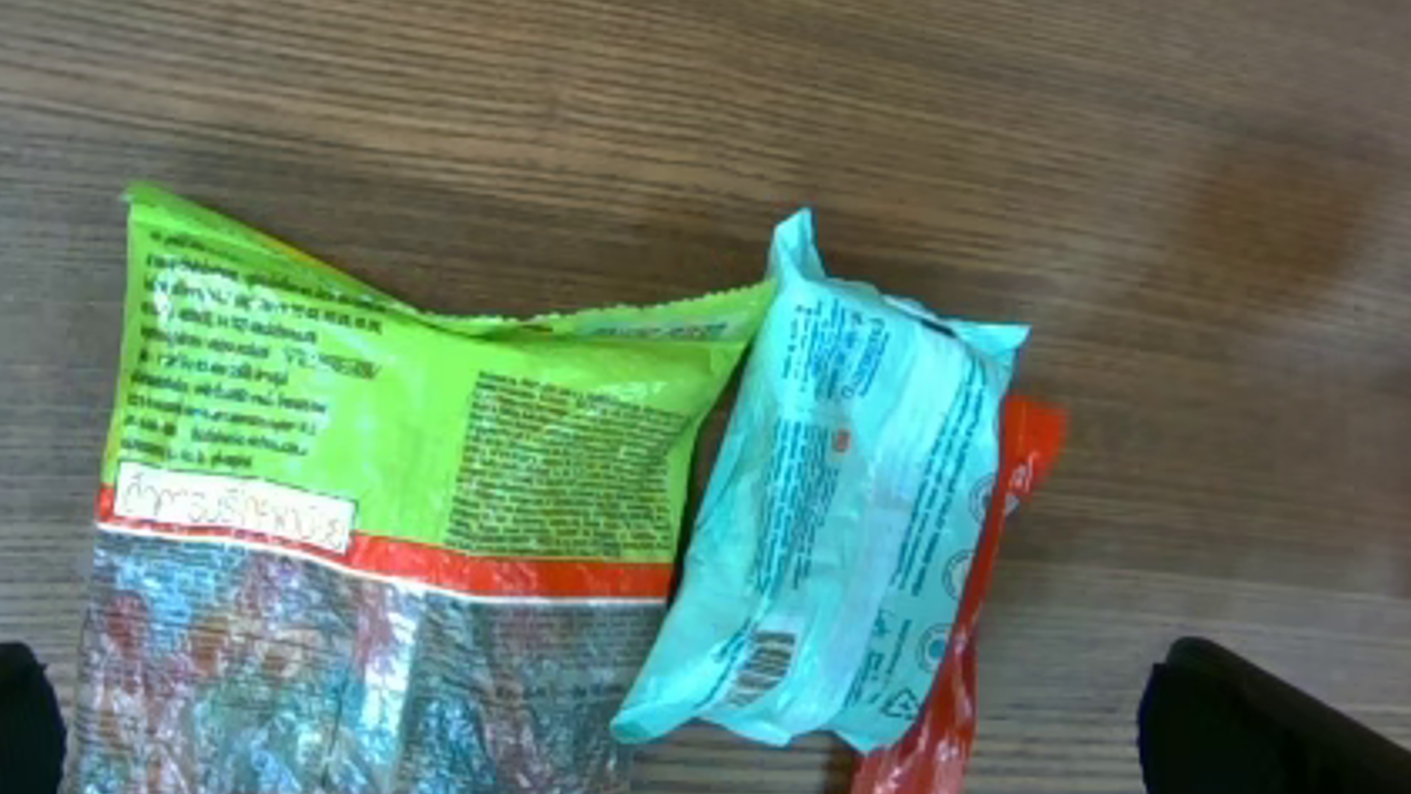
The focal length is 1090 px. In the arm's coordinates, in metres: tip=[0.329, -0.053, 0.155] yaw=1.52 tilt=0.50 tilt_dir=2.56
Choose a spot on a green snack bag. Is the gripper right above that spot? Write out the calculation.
Green snack bag: pixel (390, 497)
Spot straight below the gripper: (427, 454)
Gap right in the picture ≈ -0.008 m
Gap up in the picture ≈ -0.009 m
Picture right, in the arm's axes = (cos(yaw), sin(yaw)) = (cos(1.52), sin(1.52)) = (0.051, 0.999)
Picture up, in the arm's axes = (-sin(yaw), cos(yaw)) = (-0.999, 0.051)
Move = gap right · picture right + gap up · picture up = -0.008 · (0.051, 0.999) + (-0.009) · (-0.999, 0.051) = (0.009, -0.008) m
Target = tip + move = (0.329, -0.053) + (0.009, -0.008) = (0.338, -0.061) m
Length of the move = √(0.009² + (-0.008)²) = 0.012 m
Lined up (within 0.02 m)? 0.012 < 0.02, so yes
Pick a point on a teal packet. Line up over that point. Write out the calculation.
Teal packet: pixel (799, 648)
Spot straight below the gripper: (427, 454)
Gap right in the picture ≈ 0.083 m
Gap up in the picture ≈ -0.046 m
Picture right, in the arm's axes = (cos(yaw), sin(yaw)) = (cos(1.52), sin(1.52)) = (0.051, 0.999)
Picture up, in the arm's axes = (-sin(yaw), cos(yaw)) = (-0.999, 0.051)
Move = gap right · picture right + gap up · picture up = 0.083 · (0.051, 0.999) + (-0.046) · (-0.999, 0.051) = (0.050, 0.081) m
Target = tip + move = (0.329, -0.053) + (0.050, 0.081) = (0.379, 0.028) m
Length of the move = √(0.050² + 0.081²) = 0.095 m
Lined up to begin with (within 0.02 m)? 0.095 ≥ 0.02, so no
